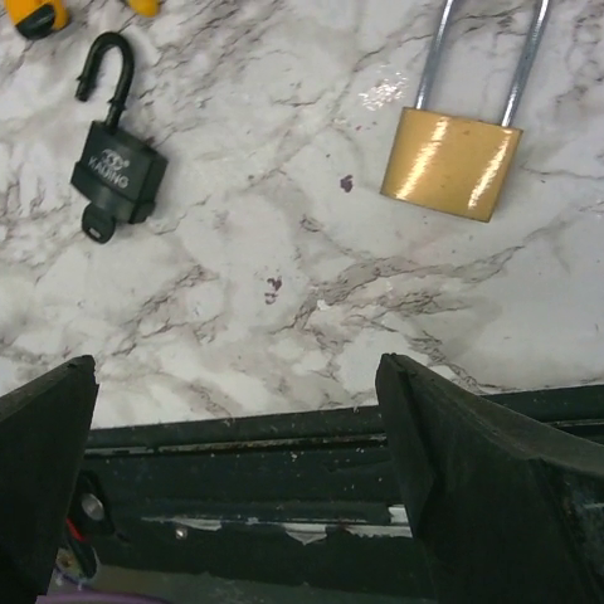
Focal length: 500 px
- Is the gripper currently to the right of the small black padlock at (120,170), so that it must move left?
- Yes
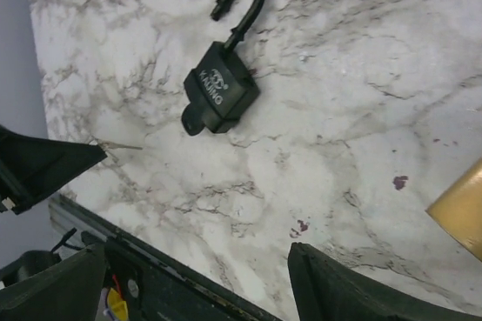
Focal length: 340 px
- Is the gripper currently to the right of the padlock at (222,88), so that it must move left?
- No
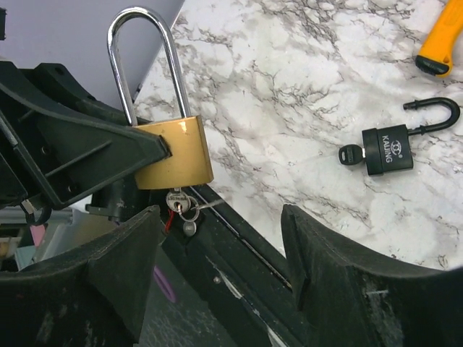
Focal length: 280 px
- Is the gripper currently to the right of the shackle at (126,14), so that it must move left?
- Yes
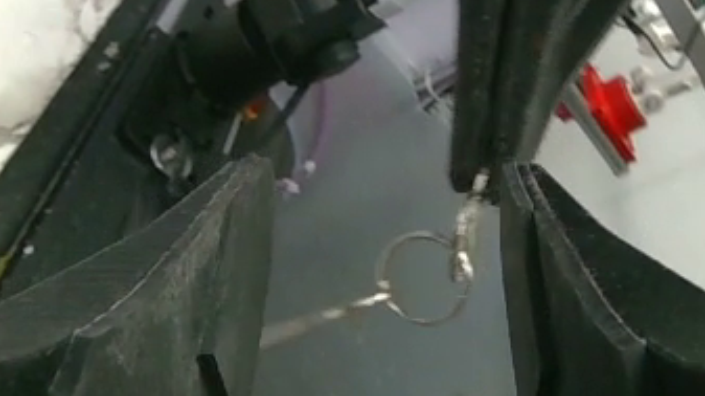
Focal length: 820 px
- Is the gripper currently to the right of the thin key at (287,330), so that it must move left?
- Yes
